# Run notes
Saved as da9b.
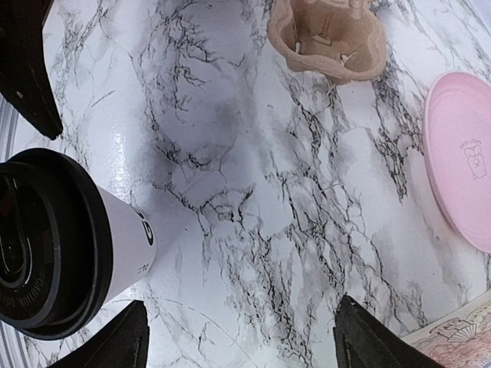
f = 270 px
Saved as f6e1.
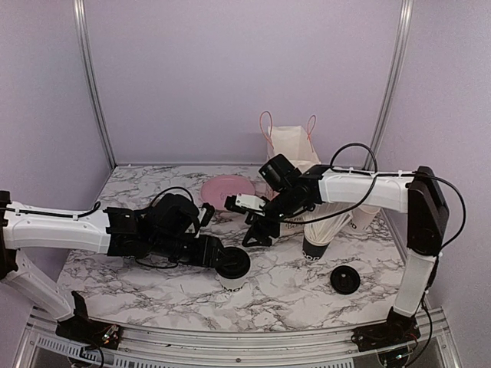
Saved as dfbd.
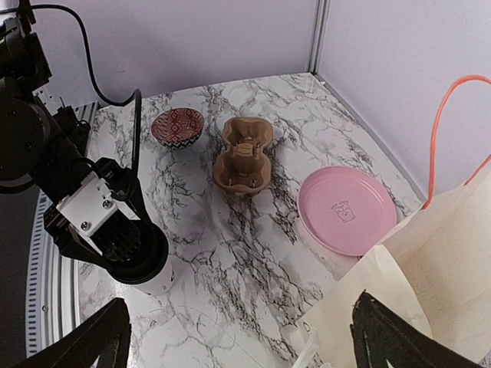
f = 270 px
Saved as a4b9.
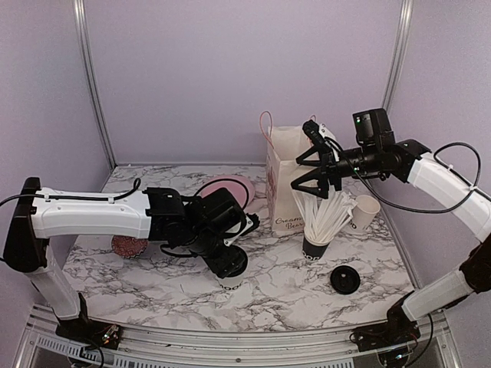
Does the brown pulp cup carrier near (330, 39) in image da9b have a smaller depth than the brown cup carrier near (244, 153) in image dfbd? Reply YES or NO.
YES
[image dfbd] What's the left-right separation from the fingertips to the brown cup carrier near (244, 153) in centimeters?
1.1 cm to the right
